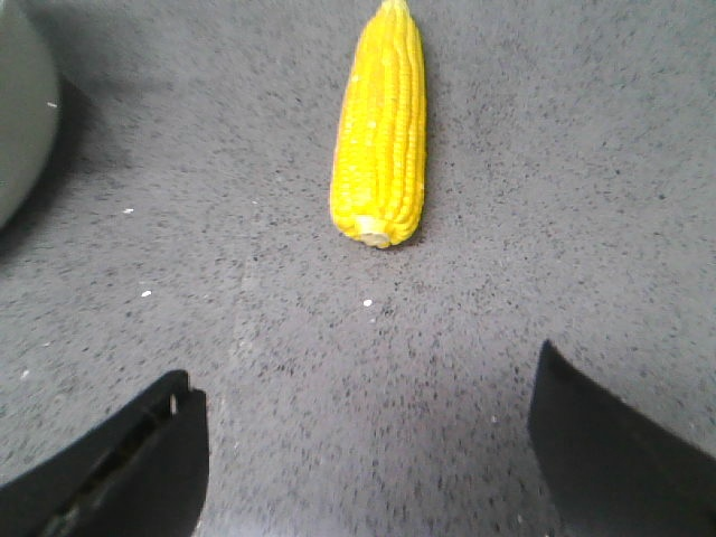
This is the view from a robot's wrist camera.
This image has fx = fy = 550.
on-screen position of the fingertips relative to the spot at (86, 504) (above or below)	Above
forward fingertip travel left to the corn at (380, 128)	207 mm
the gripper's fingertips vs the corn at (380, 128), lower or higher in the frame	Lower
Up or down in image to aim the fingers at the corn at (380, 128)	Up
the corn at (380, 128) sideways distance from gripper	Right 10 mm
